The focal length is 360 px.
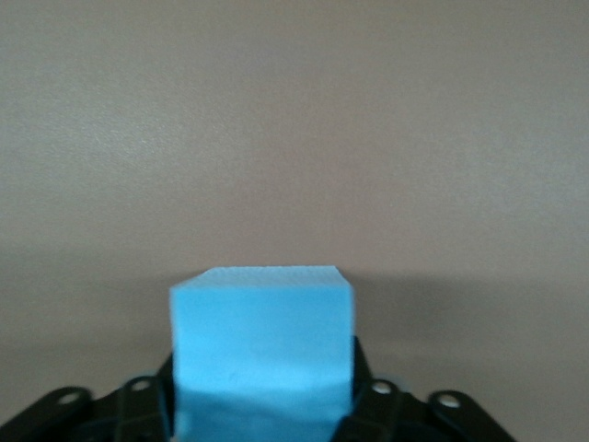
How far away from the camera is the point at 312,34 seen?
17.2cm

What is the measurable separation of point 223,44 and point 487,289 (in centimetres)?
17.8

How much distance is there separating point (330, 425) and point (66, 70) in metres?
0.189

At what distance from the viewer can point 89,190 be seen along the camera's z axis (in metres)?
0.166

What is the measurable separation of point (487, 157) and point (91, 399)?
195 mm

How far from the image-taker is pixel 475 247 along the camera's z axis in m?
0.179

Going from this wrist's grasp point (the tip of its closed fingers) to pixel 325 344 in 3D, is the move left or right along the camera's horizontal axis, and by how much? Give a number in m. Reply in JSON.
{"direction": "right", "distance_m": 0.020}

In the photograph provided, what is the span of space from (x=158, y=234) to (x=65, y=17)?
4.32 inches

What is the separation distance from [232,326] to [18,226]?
4.78 inches

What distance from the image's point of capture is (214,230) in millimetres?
170

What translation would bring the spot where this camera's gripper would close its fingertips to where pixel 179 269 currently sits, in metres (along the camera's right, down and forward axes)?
(-0.045, -0.037, 0.005)

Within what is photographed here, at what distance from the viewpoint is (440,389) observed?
178 mm

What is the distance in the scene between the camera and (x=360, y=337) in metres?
0.175

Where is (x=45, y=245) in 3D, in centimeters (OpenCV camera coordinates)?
(-11.7, 1.1, 16.5)

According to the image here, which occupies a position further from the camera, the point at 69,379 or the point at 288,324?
the point at 69,379

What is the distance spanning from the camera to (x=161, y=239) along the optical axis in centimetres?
16.8

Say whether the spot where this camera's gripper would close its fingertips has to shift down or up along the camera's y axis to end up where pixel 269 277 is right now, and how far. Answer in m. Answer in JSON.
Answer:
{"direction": "up", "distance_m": 0.037}

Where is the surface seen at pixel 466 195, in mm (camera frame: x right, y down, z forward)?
(85, -13, 178)

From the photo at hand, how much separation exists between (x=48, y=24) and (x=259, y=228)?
136mm

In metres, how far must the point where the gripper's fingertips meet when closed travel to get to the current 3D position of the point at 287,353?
0.048

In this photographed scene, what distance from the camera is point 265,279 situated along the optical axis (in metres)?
0.139

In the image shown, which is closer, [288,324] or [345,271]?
[288,324]

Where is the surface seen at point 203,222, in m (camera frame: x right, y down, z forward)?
(-0.044, 0.000, 0.170)

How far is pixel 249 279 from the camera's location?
0.139 m
